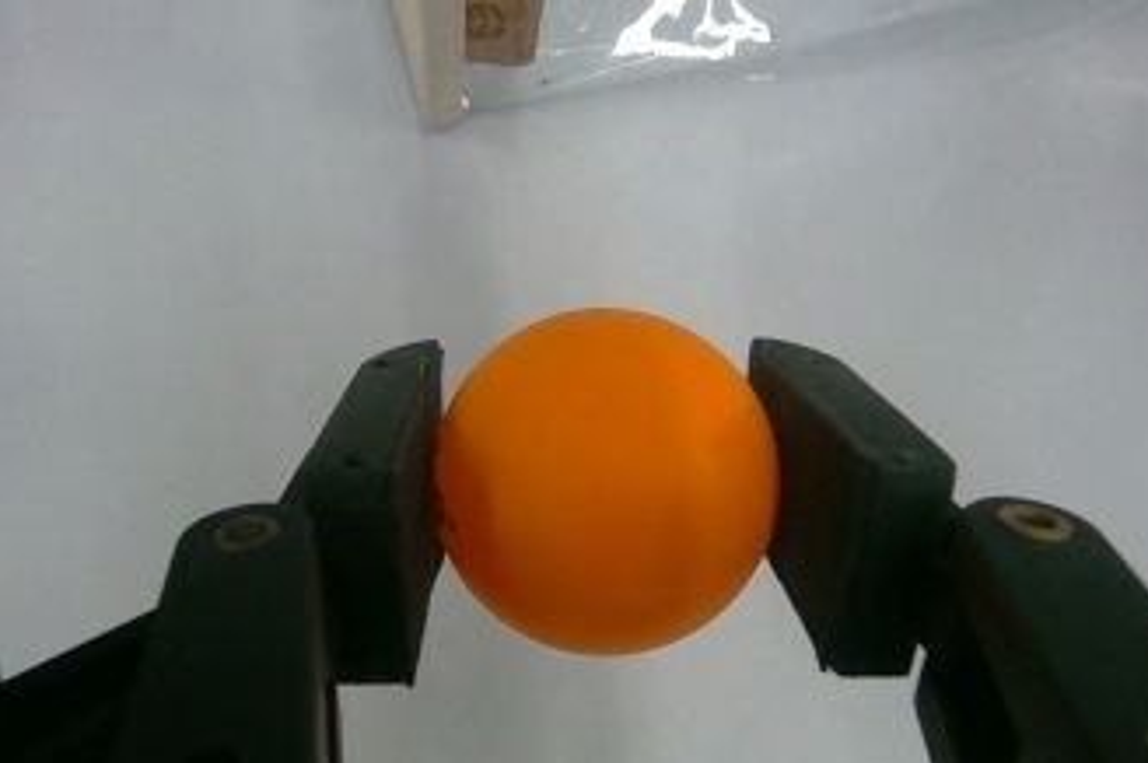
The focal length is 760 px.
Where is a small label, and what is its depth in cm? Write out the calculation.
Pixel: (488, 40)
Edges: (467, 33), (537, 33)
Size in pixels = 537 - 467 = 70 px
Physical size: about 1.6 cm
Depth = focal length * physical size / size in pixels = 760 * 1.6 / 70 = 17.4 cm
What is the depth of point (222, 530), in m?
0.07
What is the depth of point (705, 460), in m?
0.09
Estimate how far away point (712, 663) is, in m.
0.21
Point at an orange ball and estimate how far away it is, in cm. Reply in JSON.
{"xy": [607, 467], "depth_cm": 8.6}
